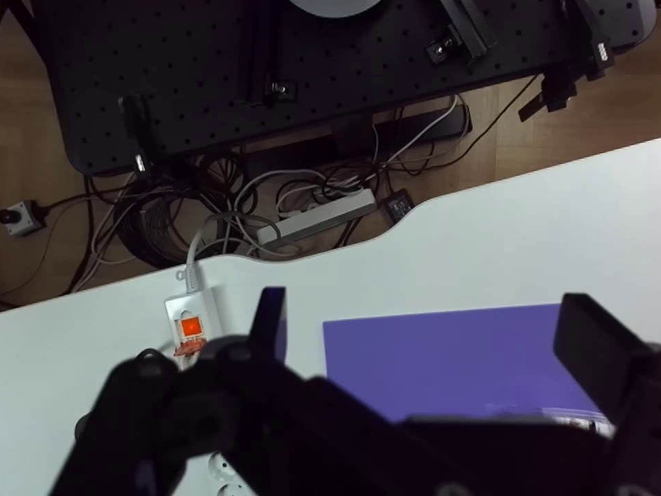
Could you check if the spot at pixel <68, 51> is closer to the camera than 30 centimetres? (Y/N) N
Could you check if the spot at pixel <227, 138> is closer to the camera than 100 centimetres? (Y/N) Y
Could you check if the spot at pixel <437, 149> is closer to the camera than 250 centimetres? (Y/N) Y
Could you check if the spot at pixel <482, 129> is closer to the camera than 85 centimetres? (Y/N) N
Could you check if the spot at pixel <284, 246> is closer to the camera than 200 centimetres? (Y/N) Y
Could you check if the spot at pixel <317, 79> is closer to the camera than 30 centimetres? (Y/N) N
